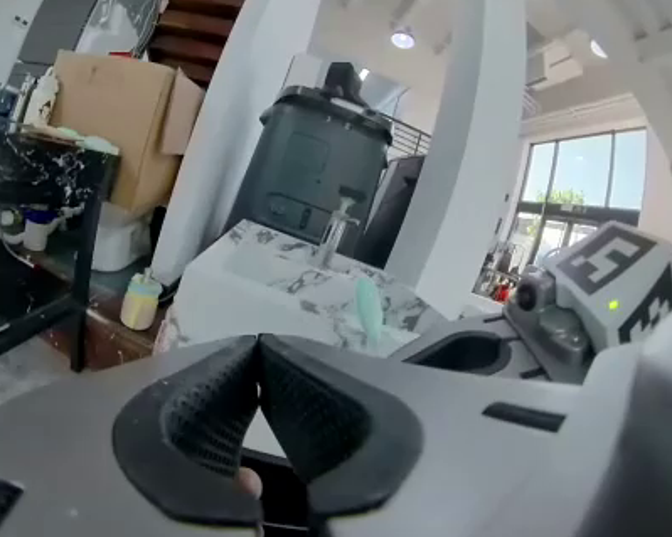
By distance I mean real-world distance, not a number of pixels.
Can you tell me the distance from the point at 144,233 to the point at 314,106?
105.4 centimetres

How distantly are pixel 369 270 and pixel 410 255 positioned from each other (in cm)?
23.1

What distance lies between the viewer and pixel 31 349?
53.8 centimetres

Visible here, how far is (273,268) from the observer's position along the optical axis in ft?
1.90

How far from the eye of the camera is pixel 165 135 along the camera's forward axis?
21.72 inches

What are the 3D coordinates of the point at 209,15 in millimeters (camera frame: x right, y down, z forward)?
(-914, -2128, 1302)

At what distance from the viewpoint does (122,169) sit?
537mm

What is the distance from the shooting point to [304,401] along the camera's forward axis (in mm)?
88

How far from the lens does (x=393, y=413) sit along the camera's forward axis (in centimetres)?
6.7

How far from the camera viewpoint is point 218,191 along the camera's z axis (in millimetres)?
1030

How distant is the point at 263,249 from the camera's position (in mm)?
570

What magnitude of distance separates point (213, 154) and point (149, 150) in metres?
0.26

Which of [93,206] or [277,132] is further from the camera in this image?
[277,132]

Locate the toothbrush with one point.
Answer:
(369, 307)

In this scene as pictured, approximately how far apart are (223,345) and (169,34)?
2934 mm

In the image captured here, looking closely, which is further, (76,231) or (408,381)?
(76,231)

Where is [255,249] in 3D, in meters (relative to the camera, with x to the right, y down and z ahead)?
(-0.182, -0.039, 0.560)

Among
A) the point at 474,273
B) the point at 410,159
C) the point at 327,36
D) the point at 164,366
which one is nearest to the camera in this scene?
the point at 164,366
